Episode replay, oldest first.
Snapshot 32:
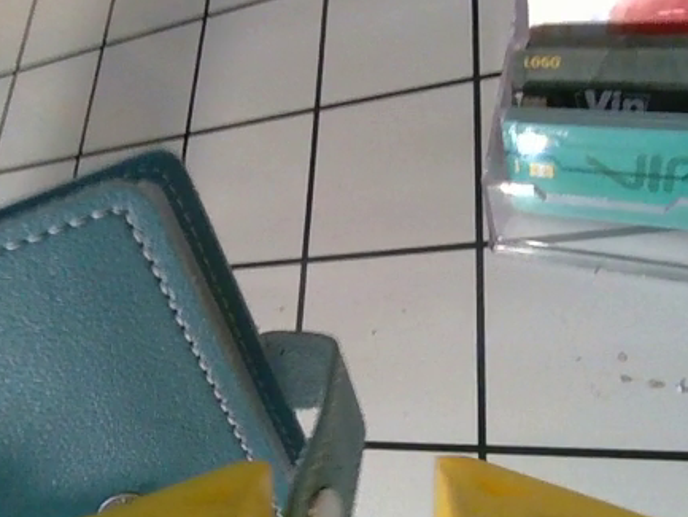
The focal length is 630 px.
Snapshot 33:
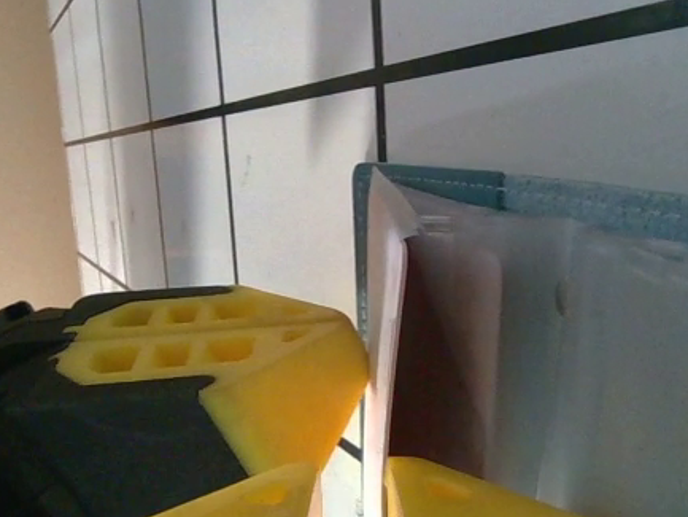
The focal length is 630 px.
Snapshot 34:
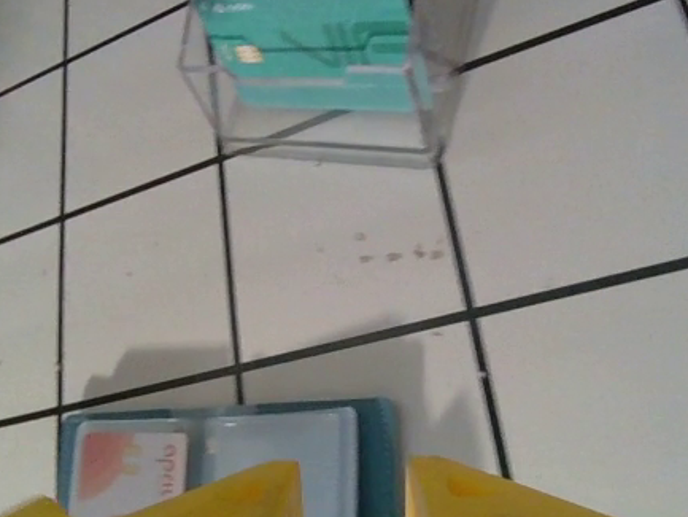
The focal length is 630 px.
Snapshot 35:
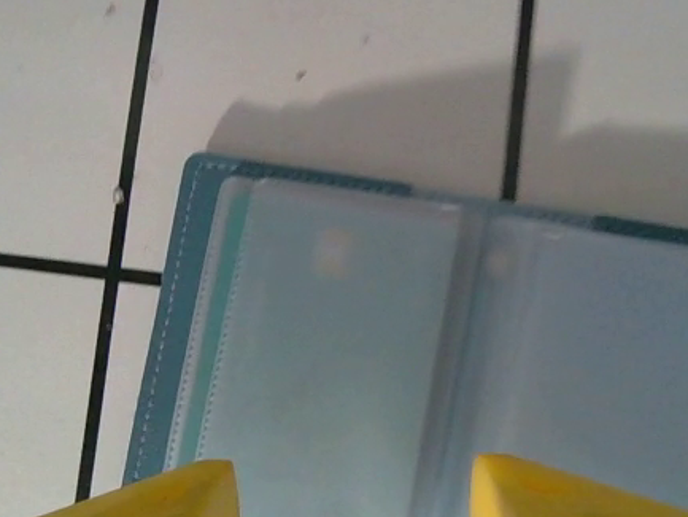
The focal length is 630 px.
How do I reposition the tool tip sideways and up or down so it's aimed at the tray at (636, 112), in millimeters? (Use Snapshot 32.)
Right 118 millimetres and up 14 millimetres

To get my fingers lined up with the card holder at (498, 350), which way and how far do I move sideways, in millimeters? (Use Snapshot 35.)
Right 36 millimetres

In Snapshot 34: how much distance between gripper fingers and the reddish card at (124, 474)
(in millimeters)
196 millimetres

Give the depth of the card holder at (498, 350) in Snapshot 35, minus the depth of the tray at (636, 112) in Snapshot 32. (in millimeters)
-102 millimetres

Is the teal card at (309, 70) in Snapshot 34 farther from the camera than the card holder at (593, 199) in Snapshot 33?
Yep

